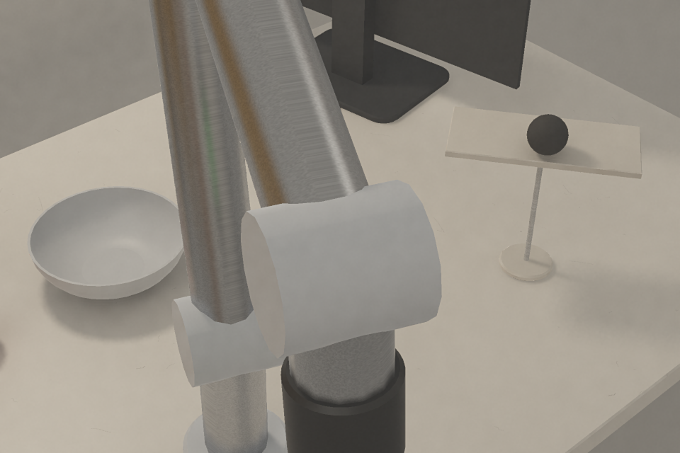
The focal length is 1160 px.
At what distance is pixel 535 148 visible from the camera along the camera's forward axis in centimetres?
119.9

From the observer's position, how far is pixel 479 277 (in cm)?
133.2

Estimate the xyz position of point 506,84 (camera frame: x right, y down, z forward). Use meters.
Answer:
(0.215, -0.184, 1.506)

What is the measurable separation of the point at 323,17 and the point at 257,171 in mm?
1477

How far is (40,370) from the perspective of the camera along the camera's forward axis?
3.959ft

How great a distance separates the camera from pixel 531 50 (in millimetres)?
1735

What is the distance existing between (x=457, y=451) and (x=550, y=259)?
309 mm

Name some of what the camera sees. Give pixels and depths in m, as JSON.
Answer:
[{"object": "monitor", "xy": [423, 29], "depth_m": 1.547}]

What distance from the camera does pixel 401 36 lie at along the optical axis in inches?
62.08

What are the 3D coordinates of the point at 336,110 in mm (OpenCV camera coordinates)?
(-2, -63, 632)

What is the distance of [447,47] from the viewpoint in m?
1.537

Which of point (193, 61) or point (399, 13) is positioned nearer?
point (193, 61)

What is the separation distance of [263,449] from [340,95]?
66.1 centimetres

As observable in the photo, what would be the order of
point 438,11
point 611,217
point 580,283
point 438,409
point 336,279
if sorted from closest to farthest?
point 336,279
point 438,409
point 580,283
point 611,217
point 438,11

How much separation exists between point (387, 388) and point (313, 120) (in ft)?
0.493

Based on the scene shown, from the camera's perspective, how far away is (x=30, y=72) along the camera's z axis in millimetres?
1694

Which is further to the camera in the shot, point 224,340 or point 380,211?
point 224,340

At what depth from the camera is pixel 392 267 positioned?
0.574 meters
